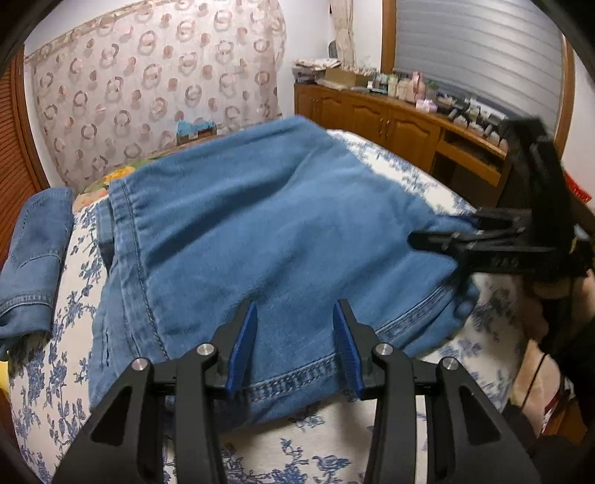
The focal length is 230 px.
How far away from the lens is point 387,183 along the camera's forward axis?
0.219 m

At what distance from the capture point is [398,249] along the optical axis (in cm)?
17.1

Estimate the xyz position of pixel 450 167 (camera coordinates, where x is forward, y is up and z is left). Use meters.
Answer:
(1.087, 0.476, -0.924)

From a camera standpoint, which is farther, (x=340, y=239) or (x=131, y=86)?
(x=131, y=86)

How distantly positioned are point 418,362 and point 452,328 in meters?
0.095

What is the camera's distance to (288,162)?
23.1 cm

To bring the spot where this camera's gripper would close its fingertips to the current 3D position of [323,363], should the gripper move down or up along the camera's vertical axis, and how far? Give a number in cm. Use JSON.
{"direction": "down", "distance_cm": 2.8}

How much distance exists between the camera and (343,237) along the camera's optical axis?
0.559 ft

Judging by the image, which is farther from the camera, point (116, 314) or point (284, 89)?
point (284, 89)

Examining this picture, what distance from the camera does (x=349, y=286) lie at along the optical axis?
14.4cm

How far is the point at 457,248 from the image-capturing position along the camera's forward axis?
0.138m

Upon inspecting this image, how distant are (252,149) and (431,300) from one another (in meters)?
0.215

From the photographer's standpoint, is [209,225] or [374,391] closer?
[374,391]

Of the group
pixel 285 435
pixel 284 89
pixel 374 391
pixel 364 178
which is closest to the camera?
pixel 374 391

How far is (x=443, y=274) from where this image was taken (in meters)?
0.149

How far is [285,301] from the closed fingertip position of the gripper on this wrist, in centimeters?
0.7

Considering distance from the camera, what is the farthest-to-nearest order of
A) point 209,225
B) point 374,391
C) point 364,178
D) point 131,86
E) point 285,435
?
point 131,86 → point 364,178 → point 209,225 → point 285,435 → point 374,391

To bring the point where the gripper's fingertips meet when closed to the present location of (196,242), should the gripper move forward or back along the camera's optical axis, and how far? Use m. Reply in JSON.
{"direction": "forward", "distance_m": 0.023}

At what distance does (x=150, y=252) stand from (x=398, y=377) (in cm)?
15.9

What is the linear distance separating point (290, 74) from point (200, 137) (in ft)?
3.480

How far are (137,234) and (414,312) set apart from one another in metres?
0.201

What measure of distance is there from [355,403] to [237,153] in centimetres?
23.4

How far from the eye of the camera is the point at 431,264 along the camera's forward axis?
159mm

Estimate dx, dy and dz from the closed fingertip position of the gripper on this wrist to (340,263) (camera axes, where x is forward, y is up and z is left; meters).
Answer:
(0.023, 0.024, -0.030)

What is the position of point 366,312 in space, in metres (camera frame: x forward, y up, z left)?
(0.134, -0.041, -0.044)

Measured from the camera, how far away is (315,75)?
5.039ft

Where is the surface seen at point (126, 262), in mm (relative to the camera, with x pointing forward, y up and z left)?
(130, -11, 121)
